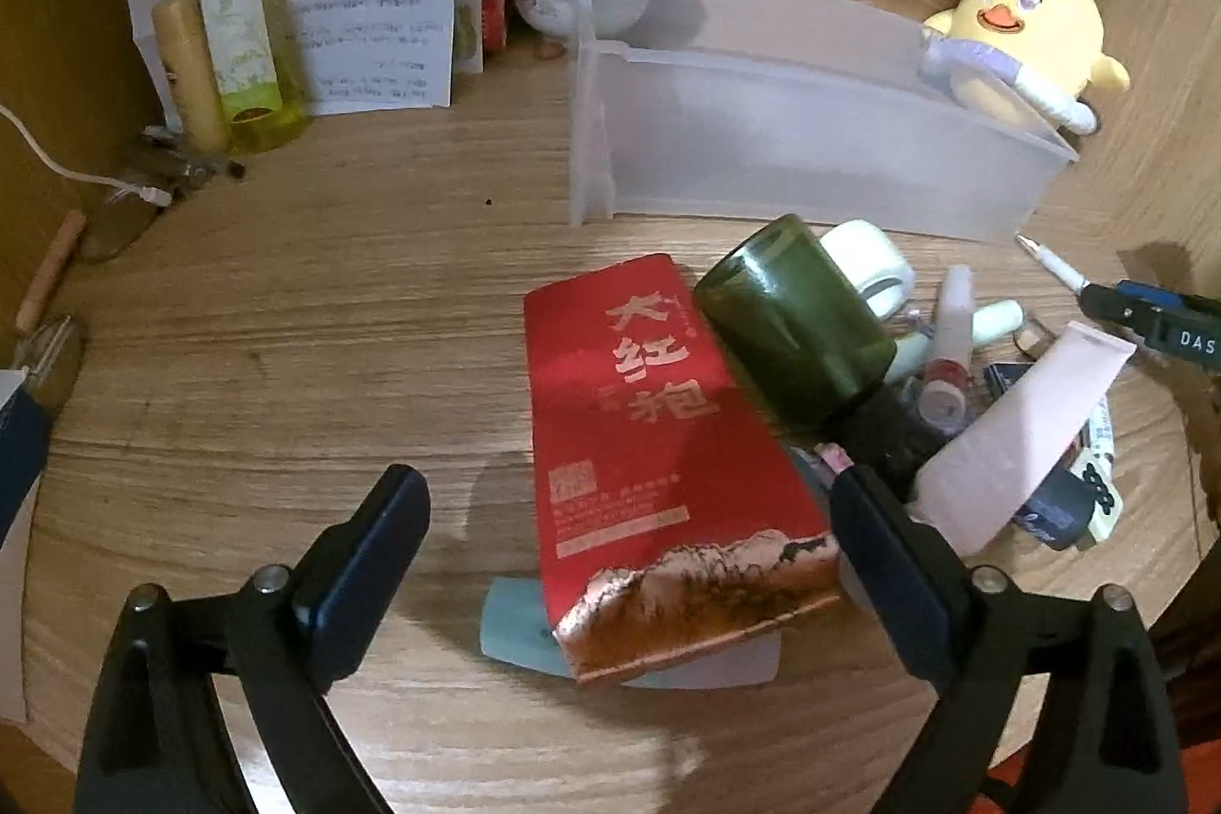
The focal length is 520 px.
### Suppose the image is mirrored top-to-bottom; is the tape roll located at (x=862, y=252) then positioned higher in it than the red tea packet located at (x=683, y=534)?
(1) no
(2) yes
1

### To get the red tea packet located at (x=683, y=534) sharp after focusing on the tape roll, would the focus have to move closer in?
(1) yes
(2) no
1

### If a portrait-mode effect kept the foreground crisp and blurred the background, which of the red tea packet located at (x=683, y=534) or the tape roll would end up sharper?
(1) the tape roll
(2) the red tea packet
2

